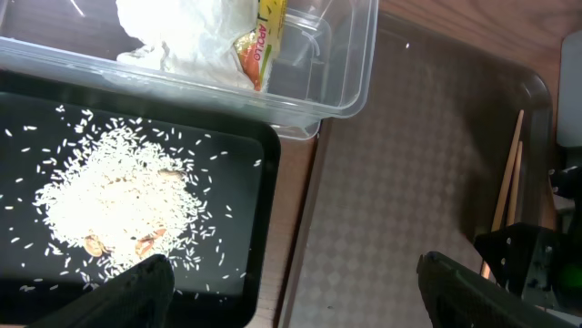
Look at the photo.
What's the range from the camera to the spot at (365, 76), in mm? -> 224 millimetres, roughly.
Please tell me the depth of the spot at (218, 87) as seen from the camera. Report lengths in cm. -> 20.6 centimetres or so.
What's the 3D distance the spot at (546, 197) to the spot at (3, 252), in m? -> Close to 0.599 metres.
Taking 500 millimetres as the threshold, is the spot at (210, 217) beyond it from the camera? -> Nope.
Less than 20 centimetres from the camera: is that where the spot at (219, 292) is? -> Nope.
